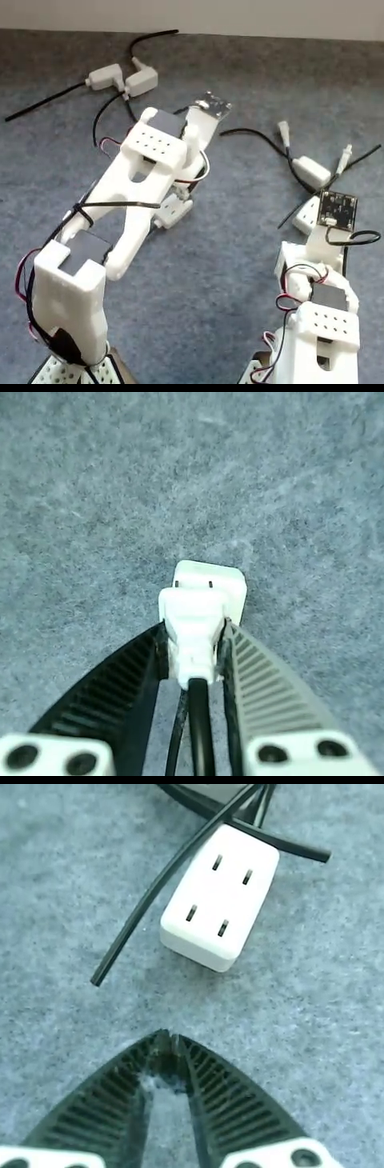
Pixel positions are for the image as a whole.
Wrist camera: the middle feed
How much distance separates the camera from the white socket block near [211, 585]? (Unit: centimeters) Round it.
14 centimeters
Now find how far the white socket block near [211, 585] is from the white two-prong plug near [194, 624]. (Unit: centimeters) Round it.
2 centimeters
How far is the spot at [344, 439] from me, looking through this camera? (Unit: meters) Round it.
0.14 meters
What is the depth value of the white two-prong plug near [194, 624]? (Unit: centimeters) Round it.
13 centimeters
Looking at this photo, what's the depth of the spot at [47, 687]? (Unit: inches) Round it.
7 inches
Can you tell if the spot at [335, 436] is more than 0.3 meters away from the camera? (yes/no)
no
